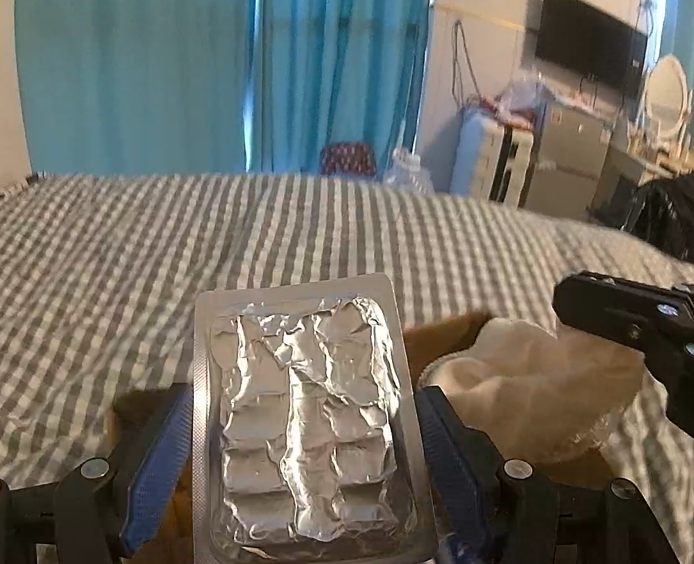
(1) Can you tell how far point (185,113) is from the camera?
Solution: 122.7 centimetres
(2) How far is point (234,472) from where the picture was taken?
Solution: 9.1 centimetres
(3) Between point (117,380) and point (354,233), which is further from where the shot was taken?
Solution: Point (354,233)
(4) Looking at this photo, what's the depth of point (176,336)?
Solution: 29.5 centimetres
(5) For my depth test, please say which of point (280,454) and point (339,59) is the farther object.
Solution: Point (339,59)
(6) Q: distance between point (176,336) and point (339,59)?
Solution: 202.9 centimetres
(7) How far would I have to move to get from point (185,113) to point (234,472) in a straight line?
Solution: 141.7 centimetres
